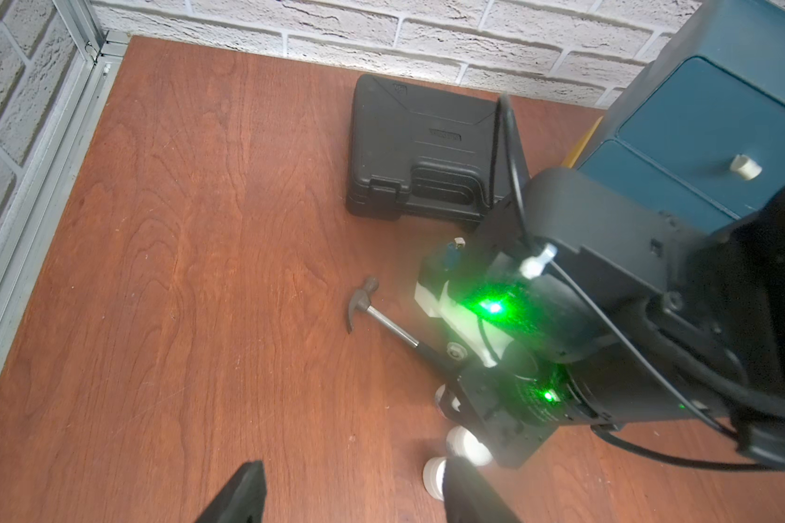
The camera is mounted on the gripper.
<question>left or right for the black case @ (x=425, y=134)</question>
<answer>right</answer>
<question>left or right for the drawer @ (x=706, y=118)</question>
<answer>right</answer>
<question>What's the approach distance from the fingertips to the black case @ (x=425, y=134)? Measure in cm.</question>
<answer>about 37.4 cm</answer>
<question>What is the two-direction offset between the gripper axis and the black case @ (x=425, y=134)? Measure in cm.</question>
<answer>right by 8.5 cm; up by 7.2 cm</answer>
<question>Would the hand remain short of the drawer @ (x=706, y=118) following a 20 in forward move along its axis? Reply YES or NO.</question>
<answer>NO</answer>
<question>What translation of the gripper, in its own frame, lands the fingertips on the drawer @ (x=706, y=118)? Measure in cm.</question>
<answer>right by 28.8 cm; up by 8.9 cm; forward by 22.9 cm</answer>
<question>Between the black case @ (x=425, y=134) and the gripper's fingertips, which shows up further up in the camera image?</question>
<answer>the black case @ (x=425, y=134)</answer>
